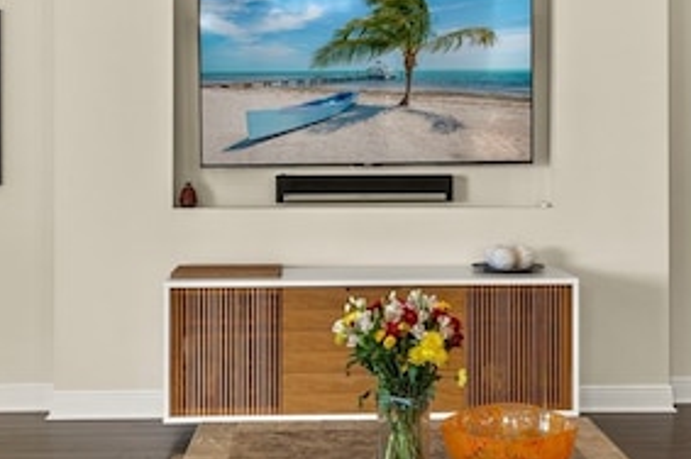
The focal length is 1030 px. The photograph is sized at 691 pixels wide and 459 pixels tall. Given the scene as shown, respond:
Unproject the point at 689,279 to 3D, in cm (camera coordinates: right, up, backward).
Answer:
(171, -25, -515)

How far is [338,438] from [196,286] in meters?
1.67

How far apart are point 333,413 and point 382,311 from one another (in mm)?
2147

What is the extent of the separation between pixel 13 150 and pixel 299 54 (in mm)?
1449

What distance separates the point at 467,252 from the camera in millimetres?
4925

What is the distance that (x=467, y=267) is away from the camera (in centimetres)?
487

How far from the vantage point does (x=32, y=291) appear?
5058 millimetres

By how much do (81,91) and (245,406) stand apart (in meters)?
1.63

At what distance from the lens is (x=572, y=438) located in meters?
2.47

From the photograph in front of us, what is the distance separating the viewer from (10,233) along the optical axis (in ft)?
16.5

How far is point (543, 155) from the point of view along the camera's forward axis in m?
5.08

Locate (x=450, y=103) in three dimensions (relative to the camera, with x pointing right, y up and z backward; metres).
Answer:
(0.51, 0.61, -4.98)

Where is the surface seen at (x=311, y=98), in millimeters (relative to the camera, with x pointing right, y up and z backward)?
(-164, 633, -4961)

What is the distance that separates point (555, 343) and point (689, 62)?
1620 mm

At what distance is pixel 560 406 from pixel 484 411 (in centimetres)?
204

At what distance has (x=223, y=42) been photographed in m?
4.90

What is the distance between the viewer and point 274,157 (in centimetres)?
498

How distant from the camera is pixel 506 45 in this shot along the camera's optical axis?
16.2 feet
